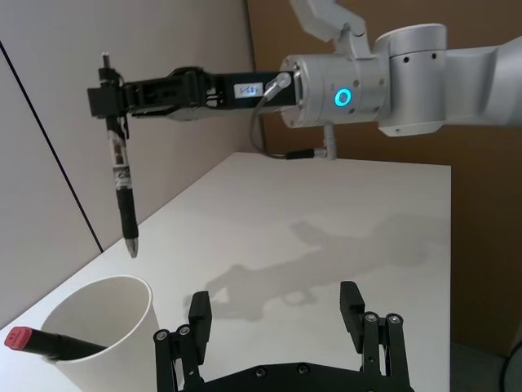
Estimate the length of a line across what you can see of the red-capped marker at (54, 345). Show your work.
Real size: about 1.9 cm
Opposite edges: (51, 361), (57, 334)
Size in pixels = sqrt((57 - 51)^2 + (361 - 334)^2) = 28 px
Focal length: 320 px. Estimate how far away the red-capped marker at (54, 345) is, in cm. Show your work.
Distance = focal length * real size / size in pixels = 320 * 1.9 / 28 = 21.7 cm
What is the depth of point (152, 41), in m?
0.58
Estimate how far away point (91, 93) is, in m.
0.21
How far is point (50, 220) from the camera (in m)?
0.46
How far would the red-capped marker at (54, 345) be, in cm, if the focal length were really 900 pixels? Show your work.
Distance = focal length * real size / size in pixels = 900 * 1.9 / 28 = 61.1 cm
